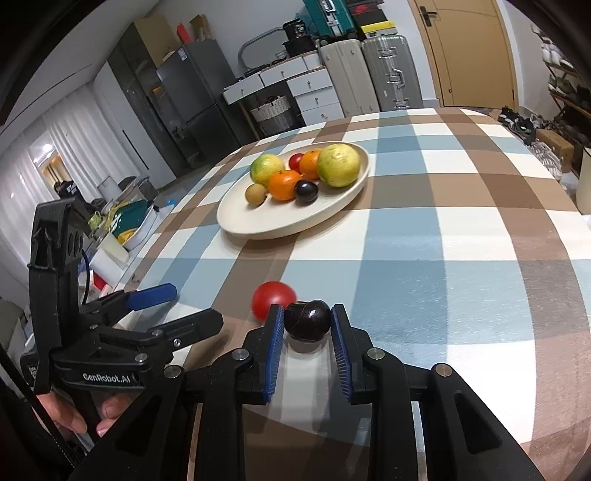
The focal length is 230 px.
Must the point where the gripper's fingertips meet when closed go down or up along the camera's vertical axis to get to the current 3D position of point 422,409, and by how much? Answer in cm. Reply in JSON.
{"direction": "down", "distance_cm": 2.1}

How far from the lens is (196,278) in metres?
0.238

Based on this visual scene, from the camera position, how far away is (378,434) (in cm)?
4.5

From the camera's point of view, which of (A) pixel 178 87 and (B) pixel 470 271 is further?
(A) pixel 178 87

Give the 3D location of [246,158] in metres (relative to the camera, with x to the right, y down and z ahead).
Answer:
(-0.141, -0.231, 0.492)

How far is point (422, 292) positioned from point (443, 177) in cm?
15.2

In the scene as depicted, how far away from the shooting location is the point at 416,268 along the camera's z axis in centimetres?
15.3

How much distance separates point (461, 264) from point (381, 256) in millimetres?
64

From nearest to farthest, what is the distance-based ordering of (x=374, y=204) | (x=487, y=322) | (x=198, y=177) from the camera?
1. (x=487, y=322)
2. (x=374, y=204)
3. (x=198, y=177)

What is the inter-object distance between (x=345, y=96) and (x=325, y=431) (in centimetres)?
199.5

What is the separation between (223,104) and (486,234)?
2.485m

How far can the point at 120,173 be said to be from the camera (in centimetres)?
260.7

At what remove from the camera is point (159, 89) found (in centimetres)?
176.7

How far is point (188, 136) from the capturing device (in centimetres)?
232.8

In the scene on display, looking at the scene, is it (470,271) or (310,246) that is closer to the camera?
(470,271)

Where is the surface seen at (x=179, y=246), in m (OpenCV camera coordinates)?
(-0.196, -0.015, 0.312)

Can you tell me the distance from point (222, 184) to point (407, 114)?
1.379 feet

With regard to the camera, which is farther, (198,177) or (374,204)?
(198,177)

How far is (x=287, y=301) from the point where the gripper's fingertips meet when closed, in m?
0.024

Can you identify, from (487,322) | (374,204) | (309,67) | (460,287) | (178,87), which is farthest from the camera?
(178,87)

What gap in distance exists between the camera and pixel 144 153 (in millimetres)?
2625

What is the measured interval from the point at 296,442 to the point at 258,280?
13.9 centimetres

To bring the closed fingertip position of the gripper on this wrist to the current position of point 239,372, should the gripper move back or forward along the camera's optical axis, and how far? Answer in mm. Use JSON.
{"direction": "back", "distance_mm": 58}

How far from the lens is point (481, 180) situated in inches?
7.25

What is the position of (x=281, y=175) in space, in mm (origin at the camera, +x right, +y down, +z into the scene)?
(-29, -94, 253)

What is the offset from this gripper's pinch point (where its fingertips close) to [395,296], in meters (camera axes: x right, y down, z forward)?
(0.059, -0.009, 0.015)

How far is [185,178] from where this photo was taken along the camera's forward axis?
2.880 metres
